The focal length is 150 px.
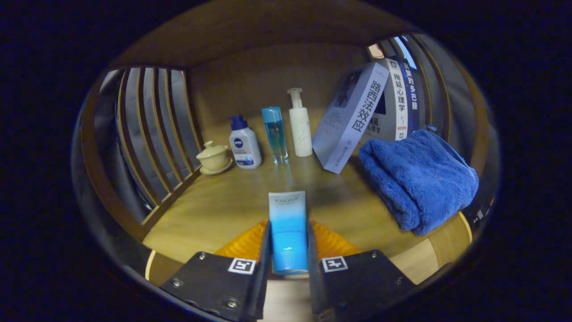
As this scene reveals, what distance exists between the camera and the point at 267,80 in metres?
0.302

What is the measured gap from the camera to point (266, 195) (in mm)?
222

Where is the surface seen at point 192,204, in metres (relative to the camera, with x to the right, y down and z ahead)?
(-0.174, 0.076, 0.212)

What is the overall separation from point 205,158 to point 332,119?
0.943 ft

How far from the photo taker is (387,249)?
99mm

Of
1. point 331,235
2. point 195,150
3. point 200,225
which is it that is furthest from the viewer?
point 195,150

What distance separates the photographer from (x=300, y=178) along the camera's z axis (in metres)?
0.256

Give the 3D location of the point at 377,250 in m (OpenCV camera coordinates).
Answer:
(0.052, 0.057, 0.062)

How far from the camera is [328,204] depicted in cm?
18.3

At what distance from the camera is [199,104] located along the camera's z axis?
1.034 ft

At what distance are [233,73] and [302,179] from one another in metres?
0.348

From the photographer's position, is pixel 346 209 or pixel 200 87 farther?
pixel 200 87

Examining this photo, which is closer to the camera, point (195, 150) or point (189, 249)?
point (189, 249)

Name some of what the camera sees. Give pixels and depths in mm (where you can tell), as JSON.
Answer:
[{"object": "slim clear blue bottle", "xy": [274, 134]}, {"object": "wooden countertop", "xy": [223, 205], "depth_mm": 207}, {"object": "dark blue cap", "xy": [239, 123], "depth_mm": 274}, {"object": "folded blue towel", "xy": [415, 176], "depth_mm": 112}, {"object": "saucer", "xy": [217, 170], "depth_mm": 306}, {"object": "white pump bottle", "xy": [299, 124], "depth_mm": 309}]

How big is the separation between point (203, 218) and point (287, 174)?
0.563ft

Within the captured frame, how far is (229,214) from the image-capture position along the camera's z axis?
18.6cm

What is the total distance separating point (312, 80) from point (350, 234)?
37.5 cm

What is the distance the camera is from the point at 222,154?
302 mm
